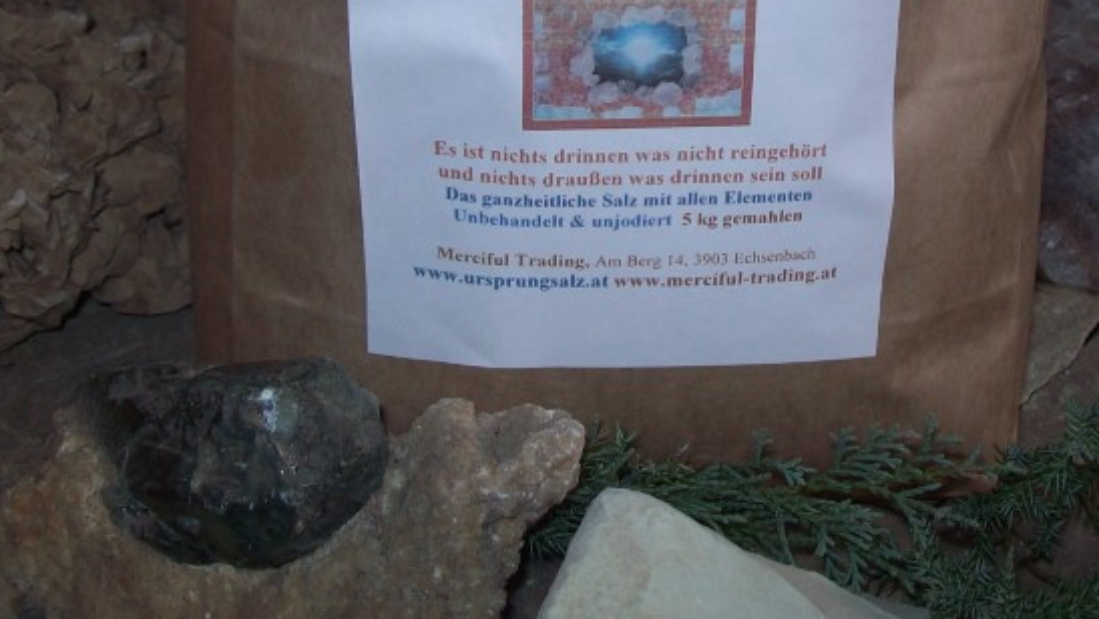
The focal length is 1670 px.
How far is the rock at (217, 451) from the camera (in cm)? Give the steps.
Opposite edges: (95, 436), (389, 436)
True size ~ 8.0 cm
Apparent size = 389 - 95 = 294 px
Depth = focal length * true size / apparent size = 1670 * 8.0 / 294 = 45.4 cm
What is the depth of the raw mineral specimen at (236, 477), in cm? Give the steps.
Opposite edges: (99, 448), (389, 448)
True size ~ 7.9 cm
Apparent size = 389 - 99 = 290 px
Depth = focal length * true size / apparent size = 1670 * 7.9 / 290 = 45.5 cm
